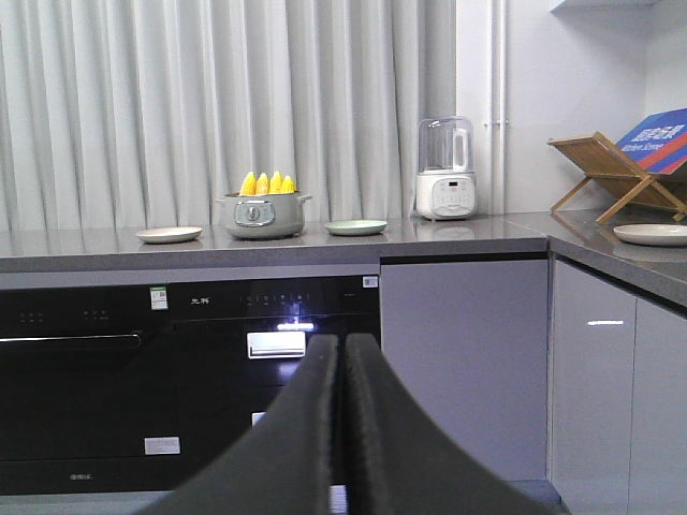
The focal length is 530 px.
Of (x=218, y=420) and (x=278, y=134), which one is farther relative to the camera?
(x=278, y=134)

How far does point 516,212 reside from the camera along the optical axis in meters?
1.95

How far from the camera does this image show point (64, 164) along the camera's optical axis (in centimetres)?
207.6

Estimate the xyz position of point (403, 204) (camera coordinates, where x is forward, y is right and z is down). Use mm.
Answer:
(2088, 233, -143)

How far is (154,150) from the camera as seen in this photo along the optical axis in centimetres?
205.1

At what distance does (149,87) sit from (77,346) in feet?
3.31

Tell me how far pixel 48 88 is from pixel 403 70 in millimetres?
1318

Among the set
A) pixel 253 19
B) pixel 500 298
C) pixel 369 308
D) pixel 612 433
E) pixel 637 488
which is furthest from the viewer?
pixel 253 19

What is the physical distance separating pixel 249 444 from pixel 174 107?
6.980 ft

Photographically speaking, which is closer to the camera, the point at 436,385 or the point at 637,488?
the point at 637,488

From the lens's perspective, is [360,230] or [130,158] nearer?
[360,230]

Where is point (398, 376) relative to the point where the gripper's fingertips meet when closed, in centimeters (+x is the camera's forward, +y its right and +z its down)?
(140.6, 15.7, 35.5)

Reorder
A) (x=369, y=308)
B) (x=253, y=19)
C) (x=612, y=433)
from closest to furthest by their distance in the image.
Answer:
(x=612, y=433)
(x=369, y=308)
(x=253, y=19)

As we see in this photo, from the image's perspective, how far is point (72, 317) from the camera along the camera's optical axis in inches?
58.98

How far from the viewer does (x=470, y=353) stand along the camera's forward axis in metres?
1.51

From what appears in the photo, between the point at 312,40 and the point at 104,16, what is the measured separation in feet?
2.51

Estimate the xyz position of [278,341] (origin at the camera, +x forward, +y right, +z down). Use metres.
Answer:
(1.515, -0.183, 0.285)

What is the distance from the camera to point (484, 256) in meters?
1.39

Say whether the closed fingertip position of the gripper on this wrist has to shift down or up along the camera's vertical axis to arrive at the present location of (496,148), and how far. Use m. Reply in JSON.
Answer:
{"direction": "up", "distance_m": 0.357}

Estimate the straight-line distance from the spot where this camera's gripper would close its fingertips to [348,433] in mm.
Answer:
19

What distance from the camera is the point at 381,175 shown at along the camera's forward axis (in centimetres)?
206.2

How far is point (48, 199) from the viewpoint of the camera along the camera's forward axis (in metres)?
2.12

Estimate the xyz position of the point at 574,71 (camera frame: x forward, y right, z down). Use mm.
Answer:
(1859, 795, -585)

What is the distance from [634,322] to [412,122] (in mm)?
1217

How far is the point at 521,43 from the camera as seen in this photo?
1.83m

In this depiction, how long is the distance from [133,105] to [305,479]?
220.1 cm

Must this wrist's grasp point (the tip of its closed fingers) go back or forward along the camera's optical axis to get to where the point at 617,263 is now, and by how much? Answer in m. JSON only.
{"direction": "forward", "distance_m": 0.935}
